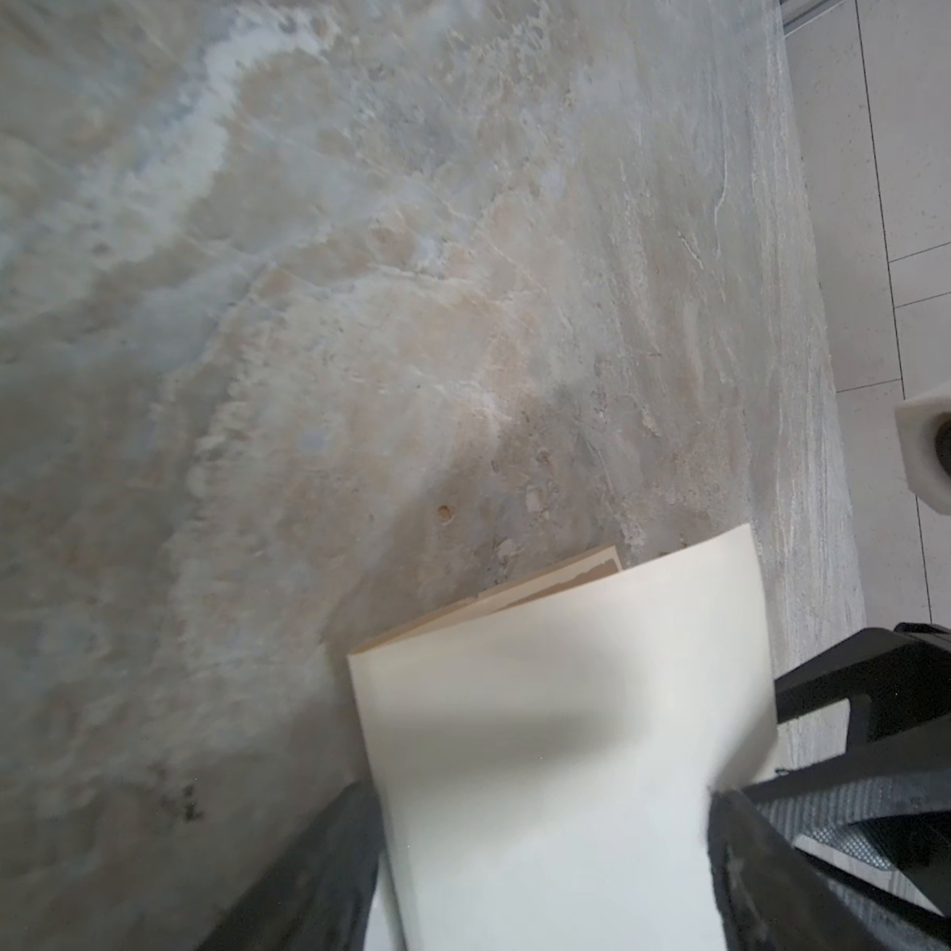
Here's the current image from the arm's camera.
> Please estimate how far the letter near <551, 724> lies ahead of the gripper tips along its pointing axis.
0.7 inches.
